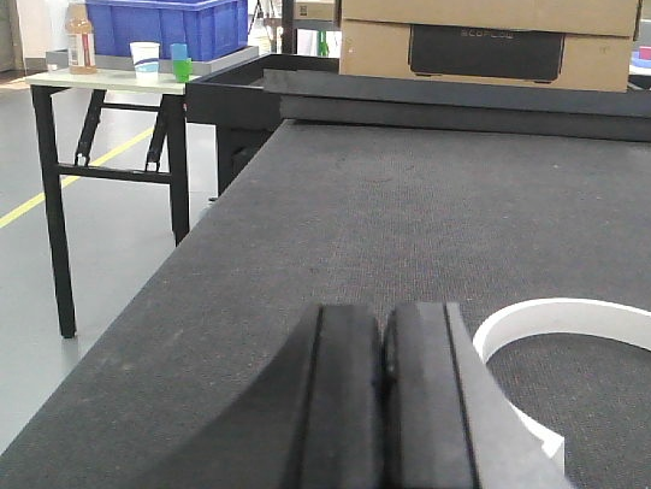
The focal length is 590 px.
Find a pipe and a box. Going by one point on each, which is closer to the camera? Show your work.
Pipe: at (578, 316), depth ≈ 42.4 cm
Box: at (481, 7), depth ≈ 93.6 cm
Comparison: 42.4 < 93.6
Answer: pipe
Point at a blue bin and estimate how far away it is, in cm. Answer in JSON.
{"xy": [169, 19], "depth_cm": 150.8}
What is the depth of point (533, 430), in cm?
29.4
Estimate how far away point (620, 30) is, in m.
0.94
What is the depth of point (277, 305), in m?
0.45
